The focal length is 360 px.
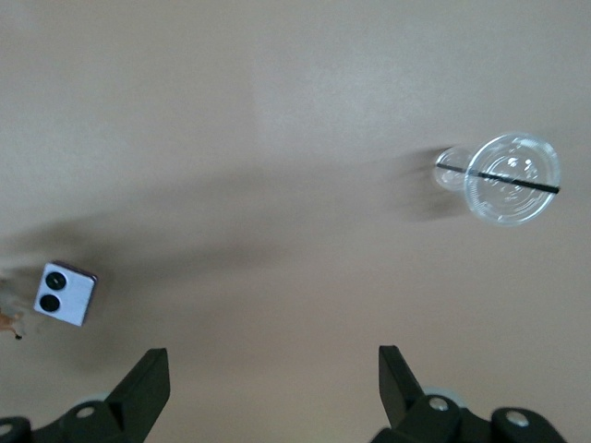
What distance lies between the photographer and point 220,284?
547 mm

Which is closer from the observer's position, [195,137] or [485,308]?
[195,137]

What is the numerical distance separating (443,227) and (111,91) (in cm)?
50.6

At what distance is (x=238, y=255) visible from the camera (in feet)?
1.758

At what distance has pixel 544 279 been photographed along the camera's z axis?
0.542 m

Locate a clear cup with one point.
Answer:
[510, 178]

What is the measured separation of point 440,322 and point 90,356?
1.866 ft

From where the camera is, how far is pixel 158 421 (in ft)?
1.990

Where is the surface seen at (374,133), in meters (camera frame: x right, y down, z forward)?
(0.106, -0.124, 0.494)

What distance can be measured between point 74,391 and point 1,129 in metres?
0.428

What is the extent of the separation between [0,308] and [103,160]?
298 millimetres

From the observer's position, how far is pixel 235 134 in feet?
1.627

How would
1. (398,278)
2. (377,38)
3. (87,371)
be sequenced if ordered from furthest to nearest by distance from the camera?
(87,371) → (398,278) → (377,38)

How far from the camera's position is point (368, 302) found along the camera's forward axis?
21.74 inches

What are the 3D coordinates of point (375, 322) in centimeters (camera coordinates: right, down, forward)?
(12.2, 15.7, 56.0)

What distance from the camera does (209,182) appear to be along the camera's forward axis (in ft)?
1.678

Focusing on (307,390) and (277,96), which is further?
(307,390)

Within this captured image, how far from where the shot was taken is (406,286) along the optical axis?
1.792 feet
